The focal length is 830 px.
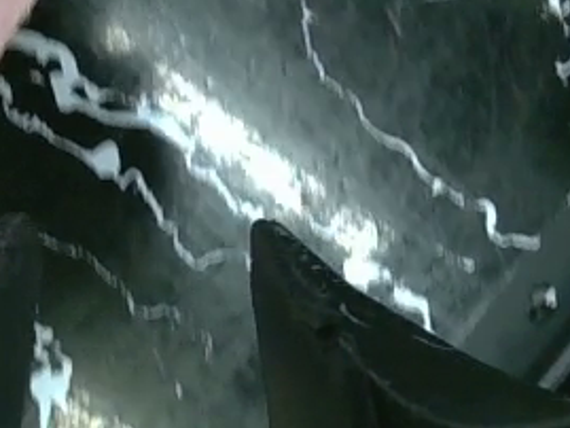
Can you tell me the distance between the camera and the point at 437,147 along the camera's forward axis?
0.210 m

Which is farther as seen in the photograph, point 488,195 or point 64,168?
point 488,195

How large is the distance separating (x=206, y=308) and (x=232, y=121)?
0.046 meters

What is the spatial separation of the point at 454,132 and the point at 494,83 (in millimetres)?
16

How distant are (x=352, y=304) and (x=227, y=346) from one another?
0.102 m

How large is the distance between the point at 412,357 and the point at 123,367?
0.121 meters

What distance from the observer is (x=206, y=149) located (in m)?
0.193

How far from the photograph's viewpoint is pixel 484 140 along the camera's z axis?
0.699 ft

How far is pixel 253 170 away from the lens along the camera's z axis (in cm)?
19.7

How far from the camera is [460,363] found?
3.61 inches

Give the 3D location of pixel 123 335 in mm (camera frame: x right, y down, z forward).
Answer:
(-39, 29, 197)

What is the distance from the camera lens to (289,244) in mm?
135

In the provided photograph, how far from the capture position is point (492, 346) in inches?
9.11

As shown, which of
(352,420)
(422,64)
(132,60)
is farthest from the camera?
(422,64)

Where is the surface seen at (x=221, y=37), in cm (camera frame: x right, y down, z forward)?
(-1.5, -4.1, 18.8)

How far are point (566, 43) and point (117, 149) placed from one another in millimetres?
114

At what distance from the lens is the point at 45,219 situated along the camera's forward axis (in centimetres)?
18.6

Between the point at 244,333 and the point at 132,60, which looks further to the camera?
the point at 244,333

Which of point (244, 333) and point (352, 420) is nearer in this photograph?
point (352, 420)

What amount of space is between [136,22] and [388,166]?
0.071 meters

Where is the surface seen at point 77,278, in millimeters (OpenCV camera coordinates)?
(-49, 15, 191)

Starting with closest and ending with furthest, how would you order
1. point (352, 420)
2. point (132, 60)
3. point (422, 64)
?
point (352, 420) < point (132, 60) < point (422, 64)

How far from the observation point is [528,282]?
229 millimetres
